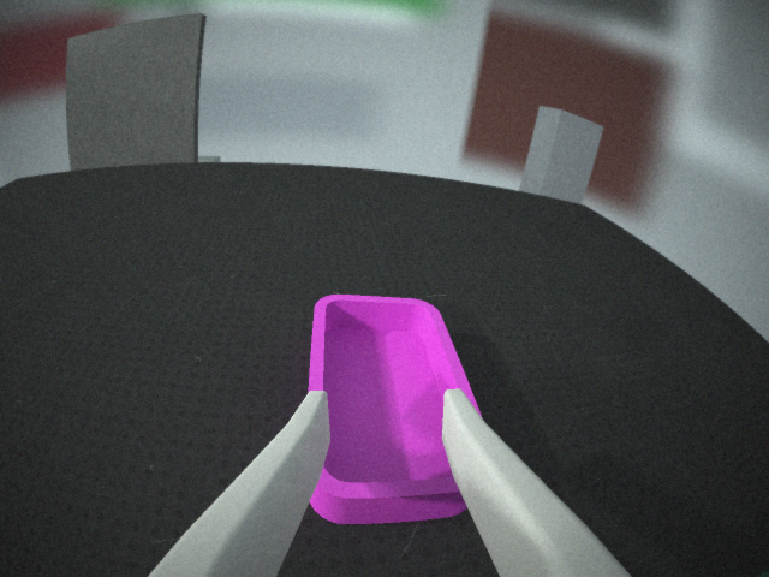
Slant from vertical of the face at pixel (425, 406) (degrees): 90 degrees
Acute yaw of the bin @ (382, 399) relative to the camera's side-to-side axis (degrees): 83 degrees
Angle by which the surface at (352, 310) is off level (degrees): 90 degrees
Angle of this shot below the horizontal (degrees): 31 degrees
